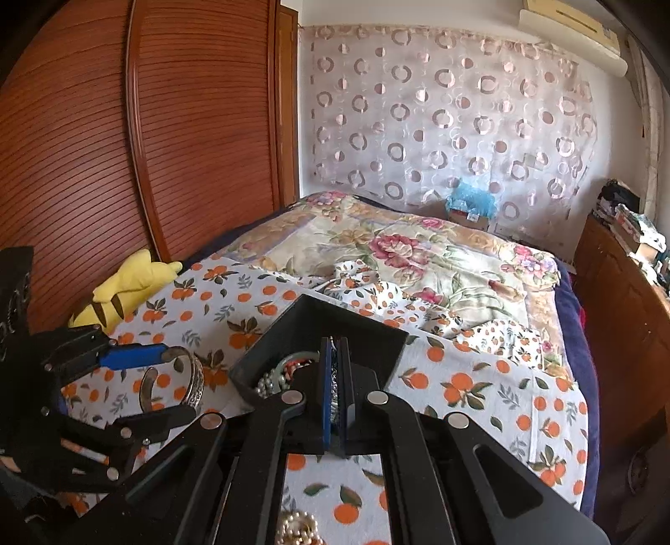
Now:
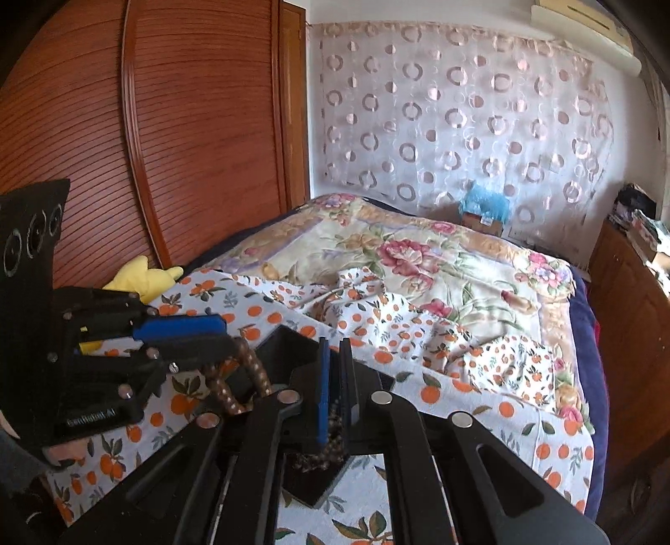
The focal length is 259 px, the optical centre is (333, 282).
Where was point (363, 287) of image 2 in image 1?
[359, 277]
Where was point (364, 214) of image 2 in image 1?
[355, 211]
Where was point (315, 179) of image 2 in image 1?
[304, 178]
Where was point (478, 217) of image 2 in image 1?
[465, 213]
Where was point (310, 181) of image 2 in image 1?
[300, 180]
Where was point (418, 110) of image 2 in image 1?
[406, 110]
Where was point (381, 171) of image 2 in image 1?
[369, 170]
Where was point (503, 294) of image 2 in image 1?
[490, 283]
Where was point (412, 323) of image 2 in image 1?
[406, 309]
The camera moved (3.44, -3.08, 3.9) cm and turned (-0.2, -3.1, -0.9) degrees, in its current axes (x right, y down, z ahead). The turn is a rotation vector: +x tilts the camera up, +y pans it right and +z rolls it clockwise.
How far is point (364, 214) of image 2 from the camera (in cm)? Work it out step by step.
In image 1: (355, 211)
Lens distortion: small
Corrected for the turn = (355, 211) rotated by (0.2, 3.1, 0.9) degrees = (370, 210)
Parallax in x = 370 - 364 = 6 px, too small to triangulate
Depth ≈ 126.1 cm
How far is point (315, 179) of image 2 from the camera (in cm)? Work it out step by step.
In image 1: (304, 178)
Lens distortion: too large to triangulate
Depth ≈ 221.3 cm
